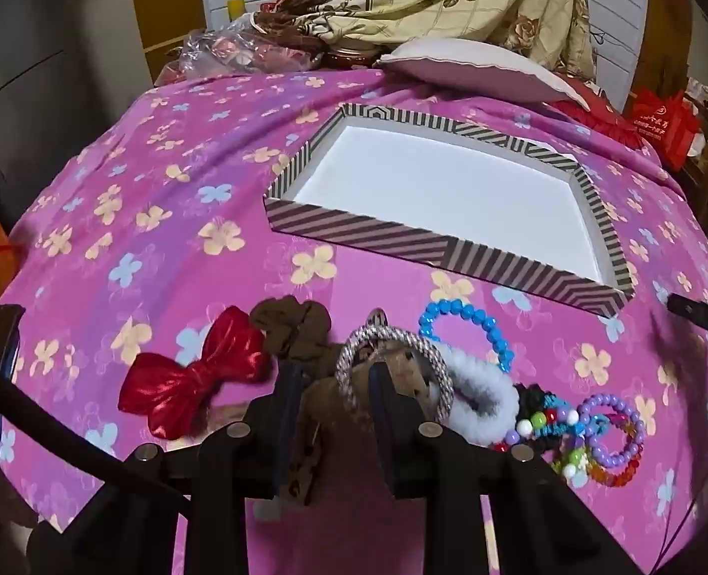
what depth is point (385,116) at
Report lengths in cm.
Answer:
About 36.0 centimeters
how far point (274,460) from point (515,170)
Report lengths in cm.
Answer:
About 40.3 centimeters
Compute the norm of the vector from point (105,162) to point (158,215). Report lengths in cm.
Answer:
About 29.0 centimeters
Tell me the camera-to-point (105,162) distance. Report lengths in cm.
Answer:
About 37.9 centimeters
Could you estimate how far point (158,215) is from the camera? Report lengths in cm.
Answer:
About 27.5 centimeters
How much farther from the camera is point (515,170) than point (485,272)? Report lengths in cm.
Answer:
About 11.2 centimeters
